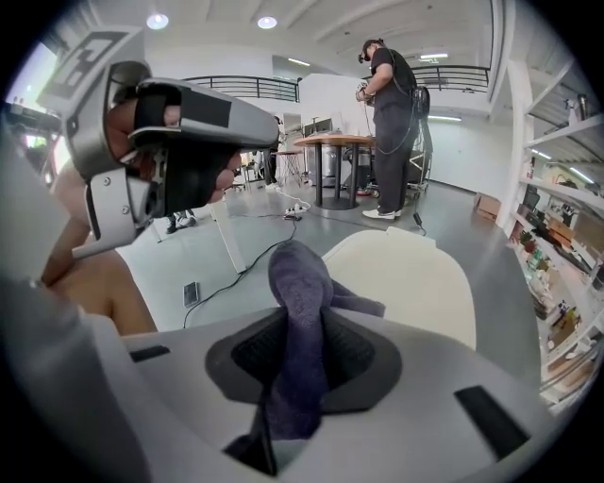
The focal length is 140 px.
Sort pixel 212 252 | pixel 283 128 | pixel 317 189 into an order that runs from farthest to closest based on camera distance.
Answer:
pixel 283 128, pixel 317 189, pixel 212 252

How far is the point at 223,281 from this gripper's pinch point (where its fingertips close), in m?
0.75

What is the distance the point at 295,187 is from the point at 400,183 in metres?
2.19

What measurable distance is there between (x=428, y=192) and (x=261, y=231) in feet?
10.75

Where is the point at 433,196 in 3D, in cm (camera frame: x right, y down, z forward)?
(242.7, -74.6, 204.2)

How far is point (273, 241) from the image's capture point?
1031 mm

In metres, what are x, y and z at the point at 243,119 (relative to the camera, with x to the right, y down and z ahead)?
(-0.042, -0.082, 0.078)

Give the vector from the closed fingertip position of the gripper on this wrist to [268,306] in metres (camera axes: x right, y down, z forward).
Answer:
(-0.142, 0.244, 0.456)

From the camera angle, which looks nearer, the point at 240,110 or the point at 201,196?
the point at 240,110

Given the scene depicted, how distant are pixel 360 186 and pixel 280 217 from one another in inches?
53.37

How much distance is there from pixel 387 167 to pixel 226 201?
2447mm

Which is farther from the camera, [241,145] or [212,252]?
[212,252]

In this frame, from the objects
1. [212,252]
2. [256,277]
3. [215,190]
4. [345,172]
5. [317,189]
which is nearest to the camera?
[215,190]

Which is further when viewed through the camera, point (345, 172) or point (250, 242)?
point (345, 172)

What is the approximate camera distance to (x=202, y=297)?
0.59 meters

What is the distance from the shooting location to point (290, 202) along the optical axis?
192.7 cm

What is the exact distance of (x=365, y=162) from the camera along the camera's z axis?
71.76 inches

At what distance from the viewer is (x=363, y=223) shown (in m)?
1.22

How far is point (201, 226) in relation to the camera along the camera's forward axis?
1404 mm

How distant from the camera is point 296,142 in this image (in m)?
1.32

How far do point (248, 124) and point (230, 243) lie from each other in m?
0.65

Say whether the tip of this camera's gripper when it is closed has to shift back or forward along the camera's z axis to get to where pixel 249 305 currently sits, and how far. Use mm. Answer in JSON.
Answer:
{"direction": "forward", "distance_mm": 461}

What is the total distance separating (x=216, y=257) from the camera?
2.924ft

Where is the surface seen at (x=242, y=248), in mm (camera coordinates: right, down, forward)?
(-441, 86, 973)

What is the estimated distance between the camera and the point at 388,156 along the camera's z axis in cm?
94.6

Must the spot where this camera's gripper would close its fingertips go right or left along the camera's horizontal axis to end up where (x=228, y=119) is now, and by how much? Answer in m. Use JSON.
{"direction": "left", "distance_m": 0.043}

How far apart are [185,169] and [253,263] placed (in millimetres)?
787
